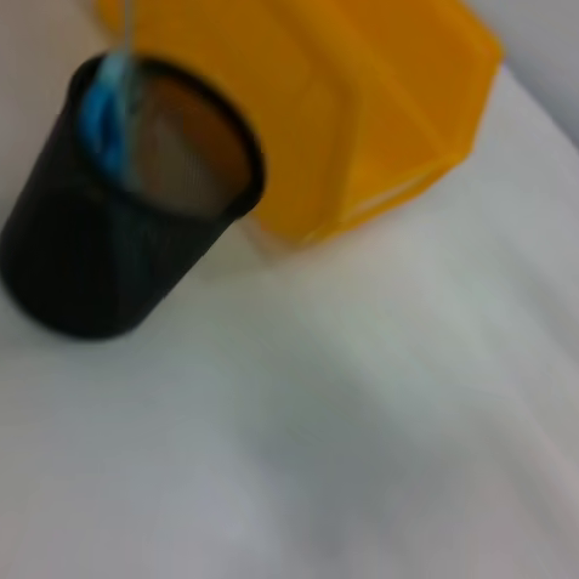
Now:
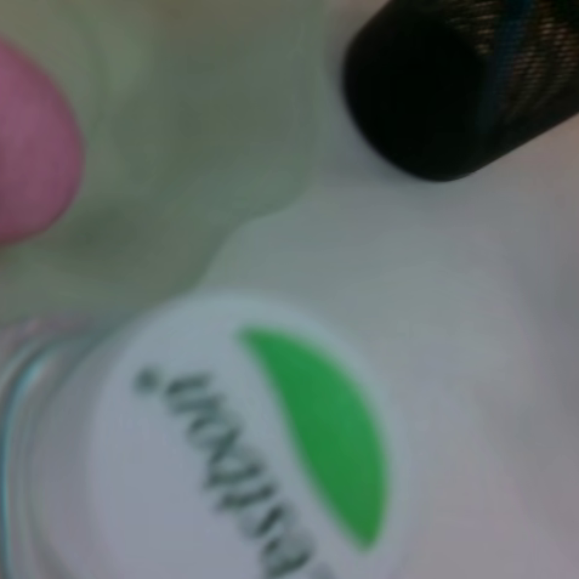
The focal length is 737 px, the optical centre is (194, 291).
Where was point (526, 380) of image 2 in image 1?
[200, 516]
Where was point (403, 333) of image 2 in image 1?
[66, 494]
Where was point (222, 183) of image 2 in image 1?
out of view
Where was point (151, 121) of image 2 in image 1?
out of view
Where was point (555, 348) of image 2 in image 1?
[227, 480]
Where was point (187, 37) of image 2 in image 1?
out of view
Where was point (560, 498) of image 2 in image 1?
out of view
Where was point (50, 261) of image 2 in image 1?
out of view
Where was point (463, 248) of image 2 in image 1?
[125, 400]
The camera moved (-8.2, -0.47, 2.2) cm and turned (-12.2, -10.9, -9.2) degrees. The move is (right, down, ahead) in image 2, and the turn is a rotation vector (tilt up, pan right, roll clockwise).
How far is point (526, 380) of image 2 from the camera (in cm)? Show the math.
Same point in image 1: (200, 516)
Lens distortion: small
Without the rotation = (200, 516) rotated by (12.2, 10.9, 9.2) degrees = (316, 364)
Parallax in x = 316 - 526 = -210 px
Pixels from centre = 316 - 194 = 122 px
Depth = (focal length · move right - pixels from centre · move ahead) / parallax = (737 · (-8.2) - 122 · 2.2) / (-210) = (-6043.4 - 268.4) / (-210) = -6311.8 / (-210) = 30.1 cm
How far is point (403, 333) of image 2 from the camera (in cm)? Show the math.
Same point in image 1: (66, 494)
Lens distortion: small
Without the rotation = (66, 494) rotated by (12.2, 10.9, 9.2) degrees = (192, 320)
Parallax in x = 192 - 403 = -211 px
Pixels from centre = 192 - 194 = -2 px
Depth = (focal length · move right - pixels from centre · move ahead) / parallax = (737 · (-8.2) - (-2) · 2.2) / (-211) = (-6043.4 - (-4.4)) / (-211) = -6039 / (-211) = 28.6 cm
